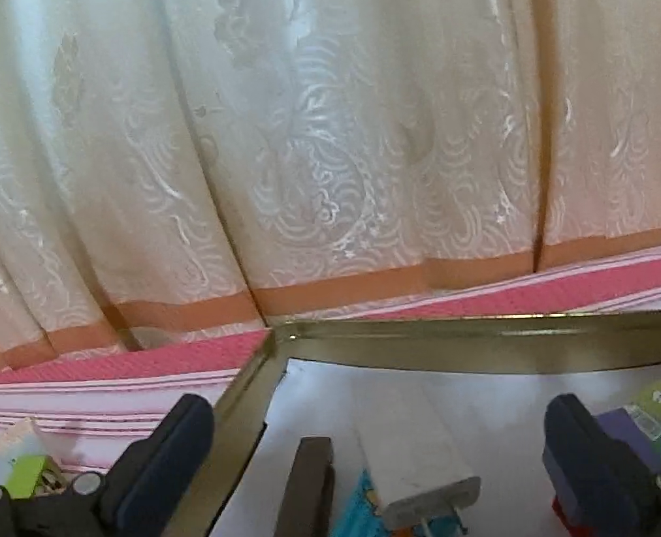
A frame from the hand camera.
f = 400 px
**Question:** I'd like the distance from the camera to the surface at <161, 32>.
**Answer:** Looks like 25.4 cm.

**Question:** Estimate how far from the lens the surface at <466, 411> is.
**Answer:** Estimated at 21.3 cm.

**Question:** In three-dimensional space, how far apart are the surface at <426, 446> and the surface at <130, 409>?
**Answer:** It comes to 24.8 cm.

